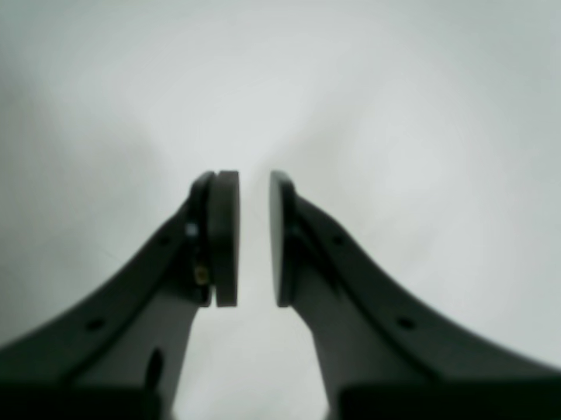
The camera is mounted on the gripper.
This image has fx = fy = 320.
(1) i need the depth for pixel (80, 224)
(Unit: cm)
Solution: 22.8cm
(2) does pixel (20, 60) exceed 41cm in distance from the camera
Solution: Nope
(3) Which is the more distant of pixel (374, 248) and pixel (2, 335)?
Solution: Pixel (374, 248)
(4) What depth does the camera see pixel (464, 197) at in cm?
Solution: 31.7cm
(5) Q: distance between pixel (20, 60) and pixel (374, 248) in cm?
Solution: 33.2cm
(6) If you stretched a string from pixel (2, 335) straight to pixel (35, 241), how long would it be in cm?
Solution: 6.7cm
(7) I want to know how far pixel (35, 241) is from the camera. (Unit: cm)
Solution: 21.8cm
